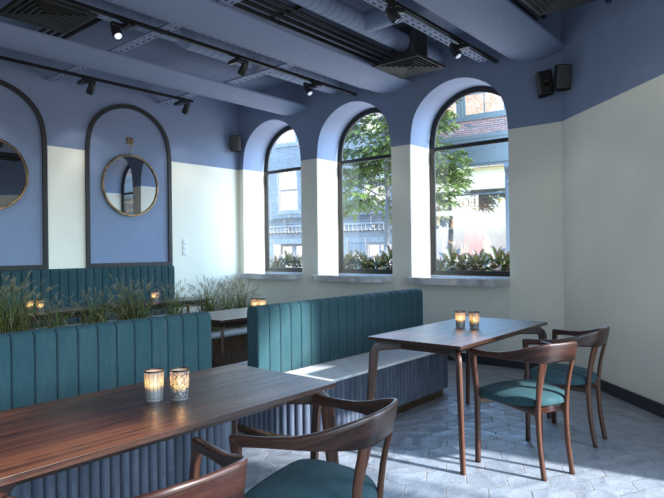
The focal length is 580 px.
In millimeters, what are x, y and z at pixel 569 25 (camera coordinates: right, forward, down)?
(2441, 5905, -2294)

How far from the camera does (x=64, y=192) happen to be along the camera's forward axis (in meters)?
7.26

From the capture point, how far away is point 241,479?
4.97ft

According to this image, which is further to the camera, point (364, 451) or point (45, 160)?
point (45, 160)

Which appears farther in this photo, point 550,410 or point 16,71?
point 16,71

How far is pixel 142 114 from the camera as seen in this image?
8122mm

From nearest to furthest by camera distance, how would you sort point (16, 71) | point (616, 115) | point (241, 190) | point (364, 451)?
point (364, 451)
point (616, 115)
point (16, 71)
point (241, 190)

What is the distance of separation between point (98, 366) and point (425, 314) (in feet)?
15.5

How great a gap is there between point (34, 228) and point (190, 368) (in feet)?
14.7

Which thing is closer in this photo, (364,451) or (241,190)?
(364,451)

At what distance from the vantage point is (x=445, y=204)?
7.55m

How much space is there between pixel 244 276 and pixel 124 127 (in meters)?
2.77

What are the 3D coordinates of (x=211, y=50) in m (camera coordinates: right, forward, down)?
(-1.34, 6.36, -2.19)

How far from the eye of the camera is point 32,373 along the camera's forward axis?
286 centimetres

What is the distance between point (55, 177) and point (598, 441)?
6.58 metres

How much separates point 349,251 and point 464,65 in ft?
10.3

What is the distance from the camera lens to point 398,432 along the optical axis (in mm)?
4217

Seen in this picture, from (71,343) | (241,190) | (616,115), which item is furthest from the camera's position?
(241,190)

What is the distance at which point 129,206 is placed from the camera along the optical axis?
793cm

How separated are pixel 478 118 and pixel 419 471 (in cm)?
499

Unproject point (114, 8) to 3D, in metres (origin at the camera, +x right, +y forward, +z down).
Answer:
(-2.07, 5.47, -2.29)

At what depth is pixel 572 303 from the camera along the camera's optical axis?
5.92 meters

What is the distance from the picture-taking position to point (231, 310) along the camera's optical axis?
18.6ft
